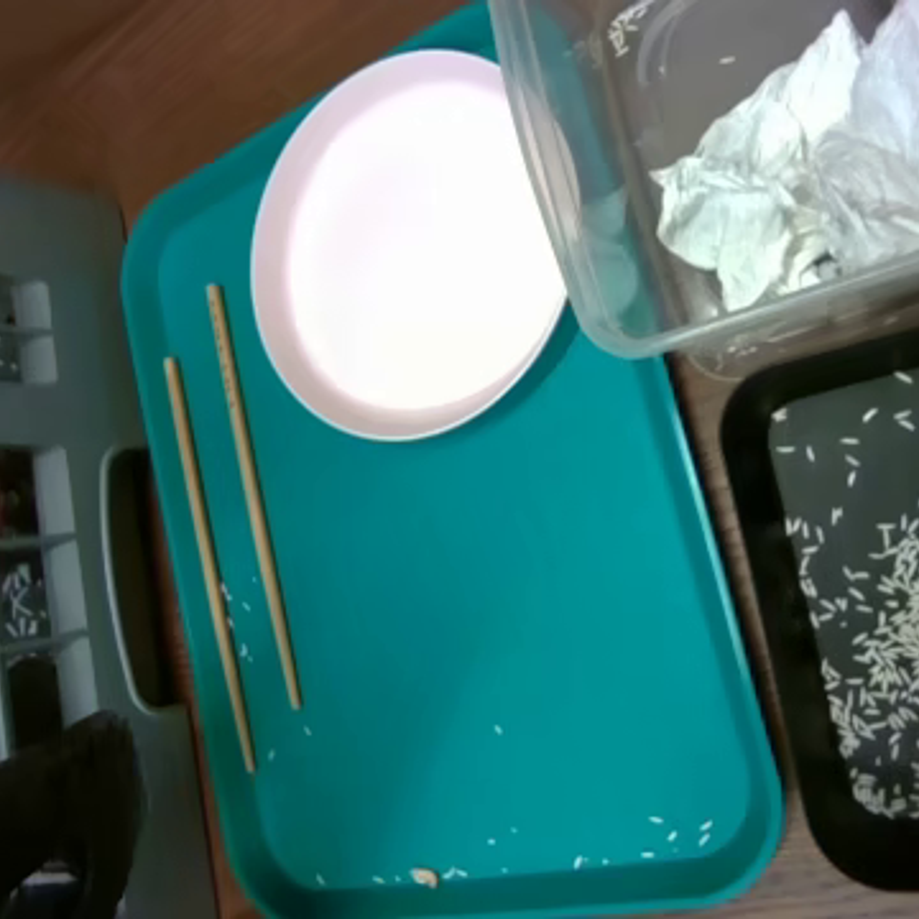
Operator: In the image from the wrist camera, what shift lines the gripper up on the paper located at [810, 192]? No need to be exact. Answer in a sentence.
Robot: Shift it 0.10 m right and 0.03 m up.
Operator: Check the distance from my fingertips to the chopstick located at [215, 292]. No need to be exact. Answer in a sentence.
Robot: I'd put it at 0.44 m.
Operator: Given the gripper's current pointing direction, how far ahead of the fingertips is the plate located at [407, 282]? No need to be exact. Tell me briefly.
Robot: Estimated 0.34 m.
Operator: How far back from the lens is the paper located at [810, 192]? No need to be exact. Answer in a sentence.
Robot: It's roughly 0.29 m from the lens.
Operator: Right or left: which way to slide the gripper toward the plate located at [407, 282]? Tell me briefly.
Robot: My answer: left.
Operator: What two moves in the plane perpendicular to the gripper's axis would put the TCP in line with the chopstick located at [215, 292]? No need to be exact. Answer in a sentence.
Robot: It's 0.18 m left and 0.04 m down in the gripper's frame.
